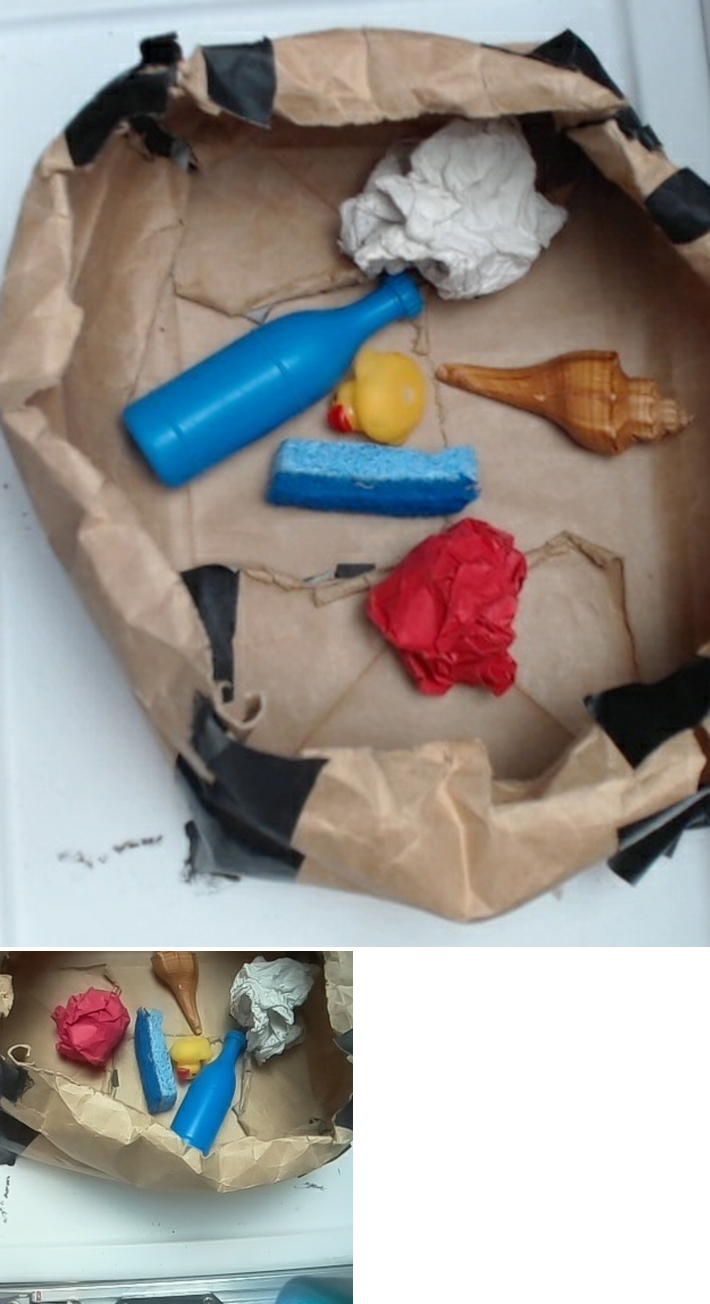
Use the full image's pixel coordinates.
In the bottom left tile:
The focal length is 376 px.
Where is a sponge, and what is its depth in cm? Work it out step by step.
Location: (157, 1059)
Opposite edges: (142, 1007), (165, 1112)
Span in the image = √((165 − 142)² + (1112 − 1007)²) = 107 px
Real span ≈ 7.7 cm
Depth = focal length × real span / span in the image = 376 × 7.7 / 107 = 27.1 cm
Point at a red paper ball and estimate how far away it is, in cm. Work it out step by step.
Location: (92, 1025)
Opposite edges: (78, 1062), (98, 989)
Span in the image = √((98 − 78)² + (1062 − 989)²) = 76 px
Real span ≈ 5.1 cm
Depth = focal length × real span / span in the image = 376 × 5.1 / 76 = 25.2 cm
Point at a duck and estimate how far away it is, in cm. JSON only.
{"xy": [188, 1052], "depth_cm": 27.5}
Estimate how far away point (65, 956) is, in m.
0.29
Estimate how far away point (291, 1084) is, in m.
0.28
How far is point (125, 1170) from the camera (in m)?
0.19
